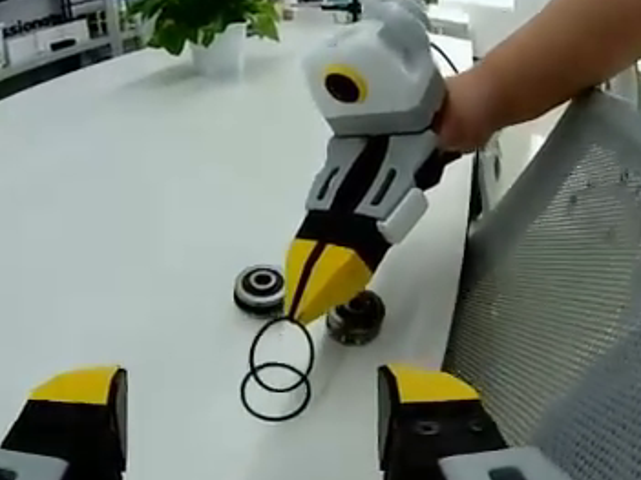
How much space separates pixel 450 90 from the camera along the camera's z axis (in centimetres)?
24.1

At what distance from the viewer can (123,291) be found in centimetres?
29.1

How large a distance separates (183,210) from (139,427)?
9.48 inches

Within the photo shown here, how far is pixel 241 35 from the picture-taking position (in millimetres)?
833

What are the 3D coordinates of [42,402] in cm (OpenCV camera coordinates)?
(-6.8, 4.5, 7.4)

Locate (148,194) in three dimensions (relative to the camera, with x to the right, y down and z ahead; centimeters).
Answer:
(-19.5, -5.0, 40.9)

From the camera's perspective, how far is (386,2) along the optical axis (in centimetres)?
19.3

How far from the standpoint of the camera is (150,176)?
1.458 ft

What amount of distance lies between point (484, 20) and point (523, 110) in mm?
5185

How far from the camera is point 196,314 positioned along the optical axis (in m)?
0.280

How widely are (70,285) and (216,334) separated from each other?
0.147 meters

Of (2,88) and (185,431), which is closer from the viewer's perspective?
(185,431)

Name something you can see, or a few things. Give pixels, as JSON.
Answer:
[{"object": "rings", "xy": [278, 371]}]

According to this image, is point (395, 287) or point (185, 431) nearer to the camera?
point (185, 431)

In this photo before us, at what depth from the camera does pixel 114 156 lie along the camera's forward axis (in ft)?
1.605

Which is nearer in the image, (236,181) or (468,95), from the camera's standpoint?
(468,95)

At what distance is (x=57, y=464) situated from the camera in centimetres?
5.5

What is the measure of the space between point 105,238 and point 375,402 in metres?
0.292
